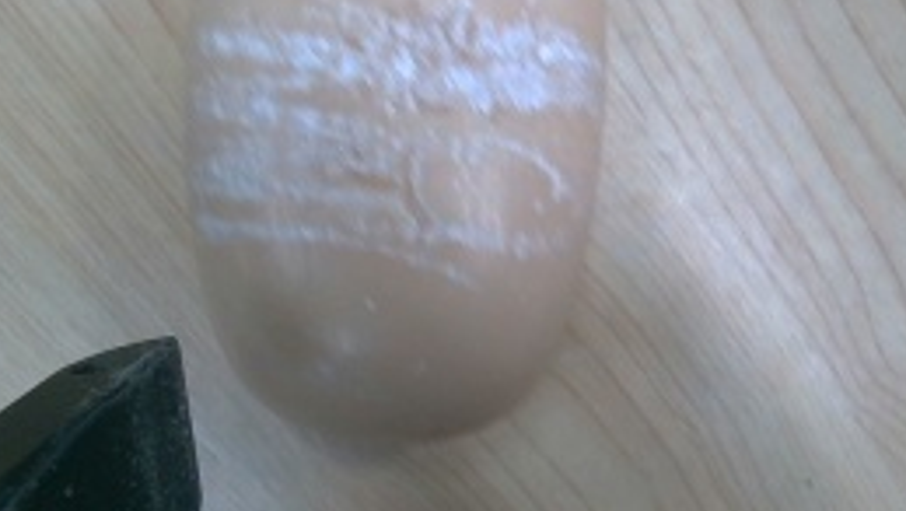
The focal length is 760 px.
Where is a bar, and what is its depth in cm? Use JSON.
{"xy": [393, 169], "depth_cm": 9.8}
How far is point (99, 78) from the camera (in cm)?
11.9
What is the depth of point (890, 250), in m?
0.134
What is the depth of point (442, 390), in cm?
10.9
